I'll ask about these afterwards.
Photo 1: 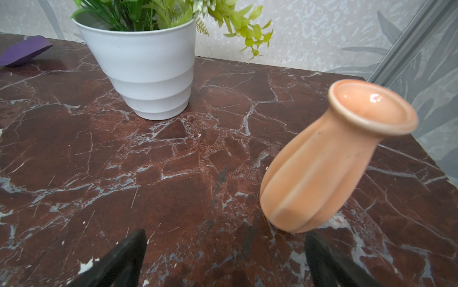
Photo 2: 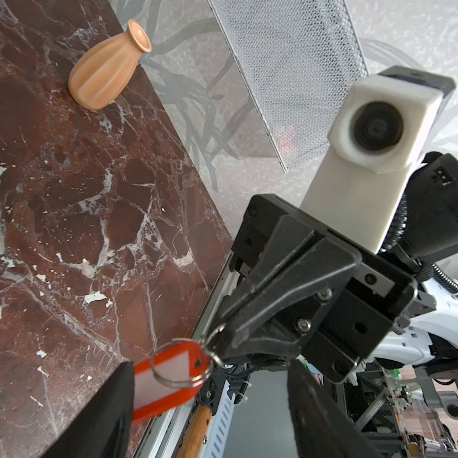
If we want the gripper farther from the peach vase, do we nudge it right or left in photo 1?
left

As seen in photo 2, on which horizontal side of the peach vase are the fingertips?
right

